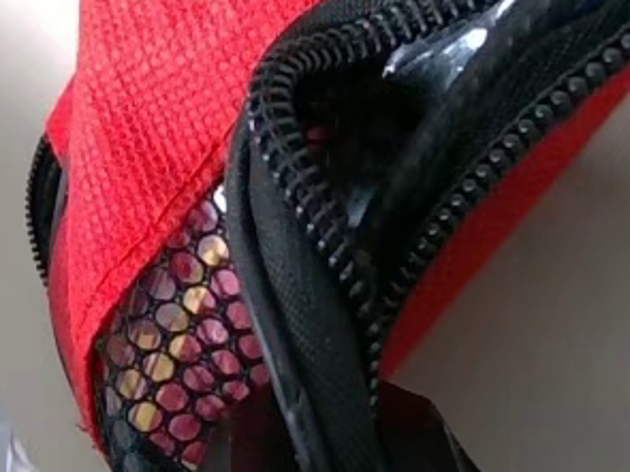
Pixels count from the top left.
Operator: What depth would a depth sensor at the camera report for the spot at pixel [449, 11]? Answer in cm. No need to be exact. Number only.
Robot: 8
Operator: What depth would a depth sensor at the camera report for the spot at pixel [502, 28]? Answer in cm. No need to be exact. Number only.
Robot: 8
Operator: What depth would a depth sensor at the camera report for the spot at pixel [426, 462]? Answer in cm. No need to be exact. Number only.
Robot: 7
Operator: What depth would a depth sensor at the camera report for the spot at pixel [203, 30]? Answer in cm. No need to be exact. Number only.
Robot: 10
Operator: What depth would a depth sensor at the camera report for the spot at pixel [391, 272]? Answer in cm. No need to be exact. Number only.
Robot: 8
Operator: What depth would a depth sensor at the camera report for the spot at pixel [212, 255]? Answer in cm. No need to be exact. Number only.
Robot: 9
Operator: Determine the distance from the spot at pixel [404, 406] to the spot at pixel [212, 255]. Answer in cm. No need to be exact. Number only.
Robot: 3
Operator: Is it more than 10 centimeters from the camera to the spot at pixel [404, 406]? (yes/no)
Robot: No
